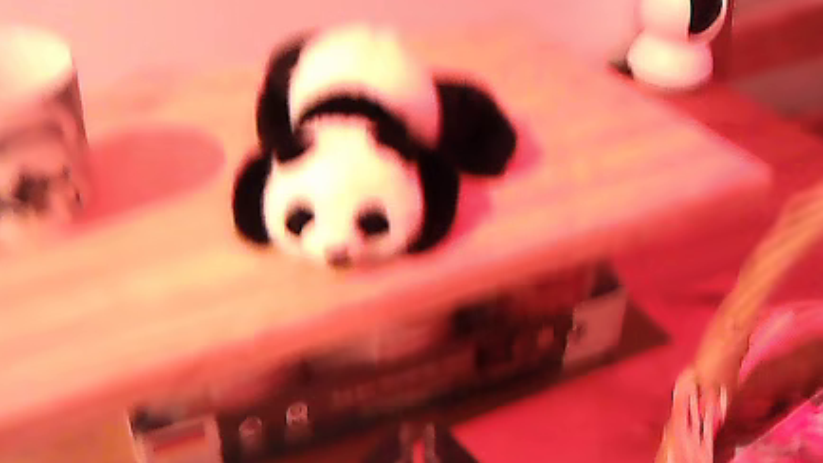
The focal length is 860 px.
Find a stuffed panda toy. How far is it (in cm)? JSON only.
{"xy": [368, 139], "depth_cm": 41.2}
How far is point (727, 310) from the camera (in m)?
0.370
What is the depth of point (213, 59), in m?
0.702
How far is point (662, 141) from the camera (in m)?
0.534
